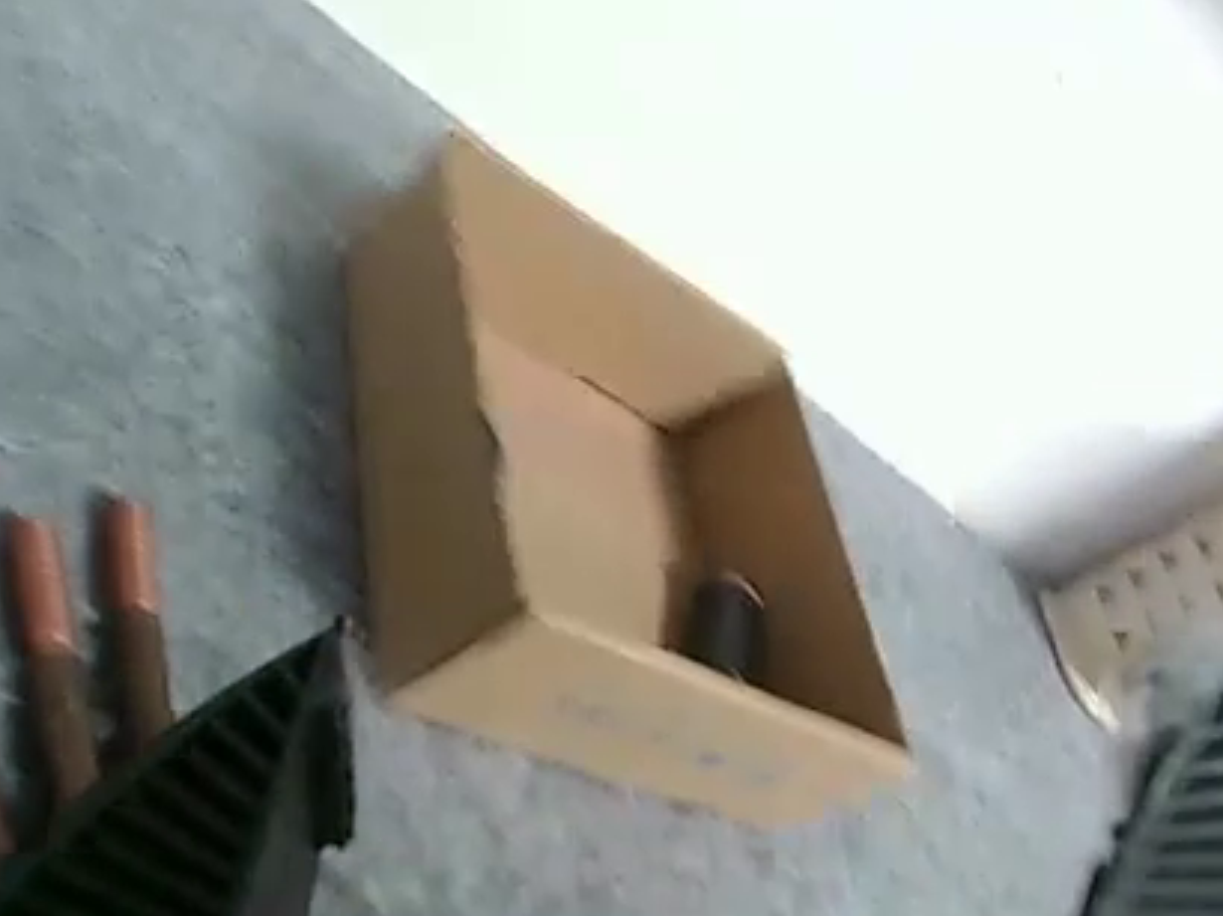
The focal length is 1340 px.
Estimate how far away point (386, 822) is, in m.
0.284
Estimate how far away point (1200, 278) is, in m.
0.553
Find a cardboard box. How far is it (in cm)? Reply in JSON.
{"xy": [586, 443], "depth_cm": 42.7}
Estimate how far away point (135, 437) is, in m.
0.291
